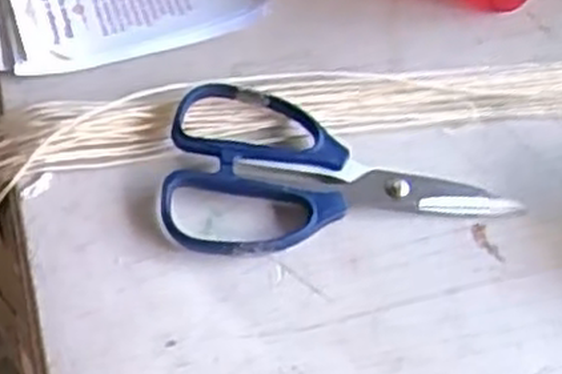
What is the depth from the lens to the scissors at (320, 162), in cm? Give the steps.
Opposite edges: (177, 148), (523, 206)
Actual size parallel to the image plane ~ 16.7 cm
Size in the image = sqrt((523 - 177)**2 + (206 - 148)**2) = 351 px
Focal length ~ 910 px
Distance = focal length * actual size / size in the image = 910 * 16.7 / 351 = 43.3 cm
